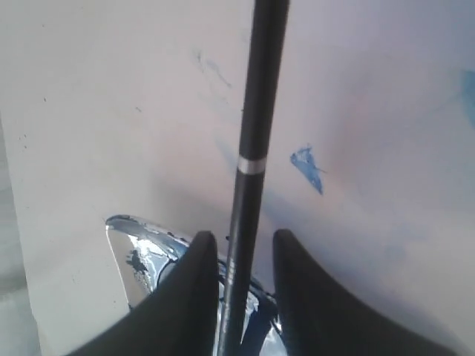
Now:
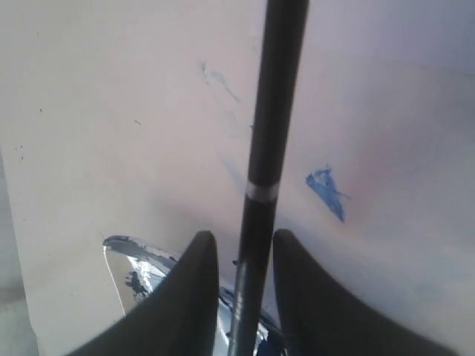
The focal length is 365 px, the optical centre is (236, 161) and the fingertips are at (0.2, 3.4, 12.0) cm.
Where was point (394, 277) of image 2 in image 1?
[364, 243]
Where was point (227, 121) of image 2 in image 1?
[220, 106]
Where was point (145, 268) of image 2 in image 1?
[145, 246]
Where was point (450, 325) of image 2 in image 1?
[412, 284]
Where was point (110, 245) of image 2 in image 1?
[112, 225]
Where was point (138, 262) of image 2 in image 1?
[138, 240]
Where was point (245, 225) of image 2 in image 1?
[236, 201]
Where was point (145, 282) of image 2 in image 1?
[145, 260]
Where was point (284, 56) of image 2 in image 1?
[268, 45]
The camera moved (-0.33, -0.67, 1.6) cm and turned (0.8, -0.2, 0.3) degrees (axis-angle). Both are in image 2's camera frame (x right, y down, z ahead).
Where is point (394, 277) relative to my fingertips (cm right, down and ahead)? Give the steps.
Match in image 1: (364, 243)
Lens distortion: small
Without the rotation = (364, 243) rotated by (-0.8, 0.2, -0.3) degrees = (366, 248)
Disparity in y = 248 - 277 = -29 px
Pixels from centre = 248 - 161 = 87 px
Depth = (focal length * move down - pixels from centre * move ahead) / disparity = (365 * (-0.67) - 87 * 1.6) / (-29) = (-244.55 - 139.2) / (-29) = -383.75 / (-29) = 13.2 cm
Right of the camera = (x - centre x) * depth / focal length = (394 - 236) * 13.2 / 365 = 5.7 cm
Down from the camera = (y - centre y) * depth / focal length = (277 - 161) * 13.2 / 365 = 4.2 cm
From the fingertips = (right, down, depth) - fingertips = (5.7, 4.2, 13.2) - (0.2, 3.4, 12.0) = (5.5, 0.8, 1.2) cm
Between the fingers? no
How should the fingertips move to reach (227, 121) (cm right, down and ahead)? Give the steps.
Match in image 1: (220, 106)
Lens distortion: small
Without the rotation = (220, 106) rotated by (-0.8, 0.2, -0.3) degrees = (221, 111)
Disparity in y = 111 - 121 = -10 px
Pixels from centre = 111 - 161 = -50 px
Depth = (focal length * move down - pixels from centre * move ahead) / disparity = (365 * (-0.67) - (-50) * 1.6) / (-10) = (-244.55 - (-80)) / (-10) = -164.55 / (-10) = 16.5 cm
Right of the camera = (x - centre x) * depth / focal length = (227 - 236) * 16.5 / 365 = -0.4 cm
Down from the camera = (y - centre y) * depth / focal length = (121 - 161) * 16.5 / 365 = -1.8 cm
From the fingertips = (right, down, depth) - fingertips = (-0.4, -1.8, 16.5) - (0.2, 3.4, 12.0) = (-0.6, -5.2, 4.5) cm
Between the fingers? no
